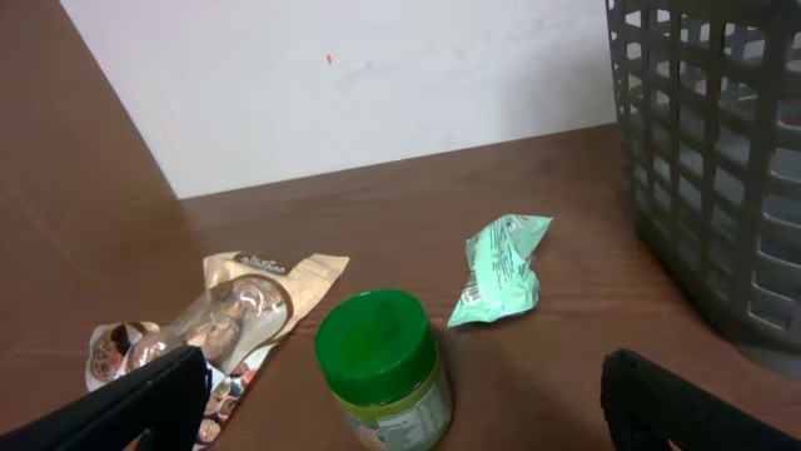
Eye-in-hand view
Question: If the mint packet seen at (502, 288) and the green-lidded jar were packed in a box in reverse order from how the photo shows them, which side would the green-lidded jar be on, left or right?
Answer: right

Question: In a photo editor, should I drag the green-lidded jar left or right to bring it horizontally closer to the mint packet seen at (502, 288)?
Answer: right

